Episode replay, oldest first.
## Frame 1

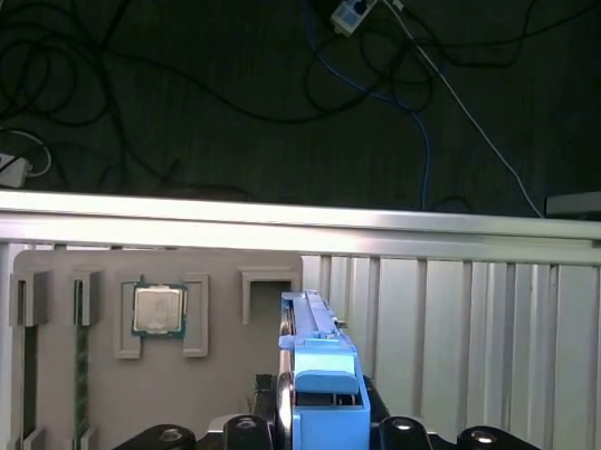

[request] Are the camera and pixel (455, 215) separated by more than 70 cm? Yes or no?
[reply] no
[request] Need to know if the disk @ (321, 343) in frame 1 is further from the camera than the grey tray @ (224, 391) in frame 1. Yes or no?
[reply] no
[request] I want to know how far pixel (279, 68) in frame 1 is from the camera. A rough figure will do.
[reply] 113 cm
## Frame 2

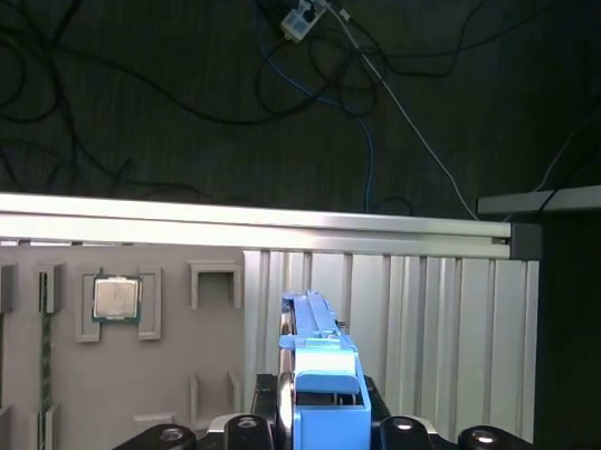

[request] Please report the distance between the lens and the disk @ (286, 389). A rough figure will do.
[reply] 13 cm
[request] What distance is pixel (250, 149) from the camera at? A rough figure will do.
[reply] 117 cm
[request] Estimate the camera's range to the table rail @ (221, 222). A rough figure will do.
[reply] 39 cm
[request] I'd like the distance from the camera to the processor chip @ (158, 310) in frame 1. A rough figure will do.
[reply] 31 cm
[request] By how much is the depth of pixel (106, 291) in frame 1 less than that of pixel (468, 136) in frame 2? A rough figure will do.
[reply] 102 cm
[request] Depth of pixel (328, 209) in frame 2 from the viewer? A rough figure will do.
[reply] 123 cm
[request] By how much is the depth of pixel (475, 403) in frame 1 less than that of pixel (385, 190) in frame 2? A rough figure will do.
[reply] 91 cm
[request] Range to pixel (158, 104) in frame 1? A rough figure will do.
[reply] 109 cm
